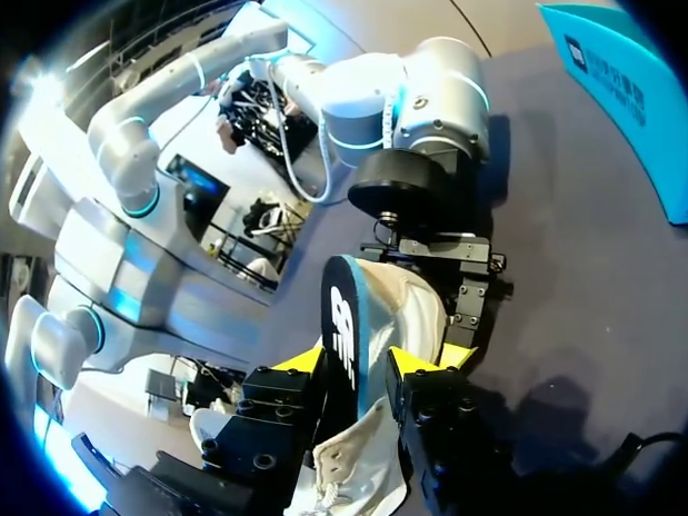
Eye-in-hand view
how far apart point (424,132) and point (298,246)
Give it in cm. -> Approximately 39.4 cm.
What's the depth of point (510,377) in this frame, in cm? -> 12.7 cm or so.
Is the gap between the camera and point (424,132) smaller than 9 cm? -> no
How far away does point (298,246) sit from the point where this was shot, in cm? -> That's 52.0 cm.
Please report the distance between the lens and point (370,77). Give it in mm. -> Approximately 206 mm.
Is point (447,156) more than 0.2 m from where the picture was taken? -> no
